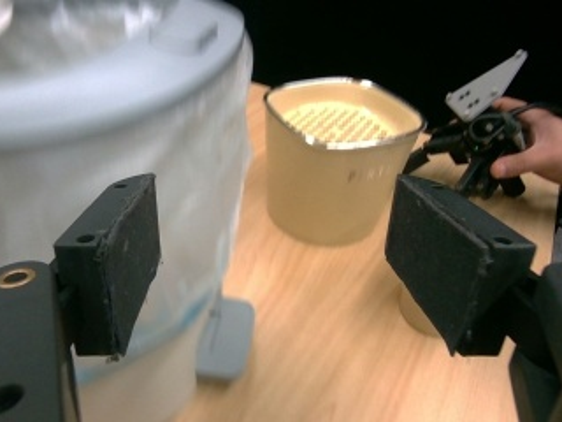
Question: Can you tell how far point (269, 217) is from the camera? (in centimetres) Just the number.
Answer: 45.0

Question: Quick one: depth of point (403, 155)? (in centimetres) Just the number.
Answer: 37.2

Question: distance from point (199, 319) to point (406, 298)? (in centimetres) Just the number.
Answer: 20.6

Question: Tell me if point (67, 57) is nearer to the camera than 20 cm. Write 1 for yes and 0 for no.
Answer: 0

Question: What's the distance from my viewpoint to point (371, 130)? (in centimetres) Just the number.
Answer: 41.5

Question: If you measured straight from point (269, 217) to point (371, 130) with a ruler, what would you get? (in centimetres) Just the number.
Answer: 14.7

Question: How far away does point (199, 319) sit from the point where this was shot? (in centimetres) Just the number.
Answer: 22.9

